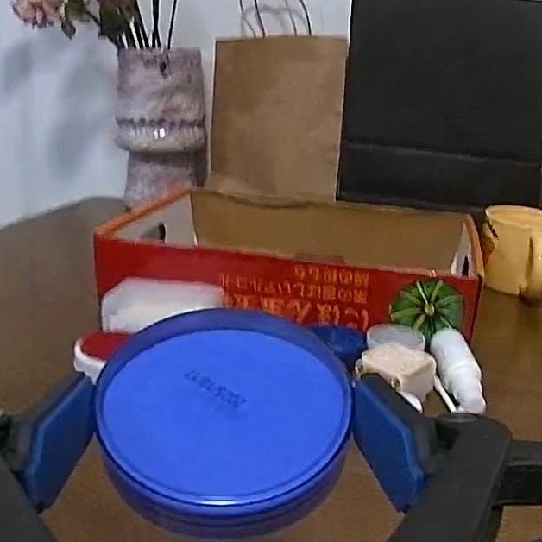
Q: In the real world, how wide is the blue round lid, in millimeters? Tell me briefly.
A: About 53 mm.
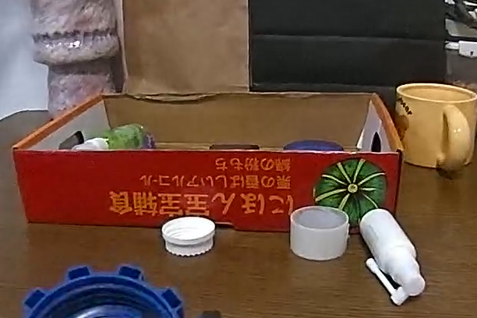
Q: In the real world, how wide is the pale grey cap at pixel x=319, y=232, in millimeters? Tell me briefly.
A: About 44 mm.
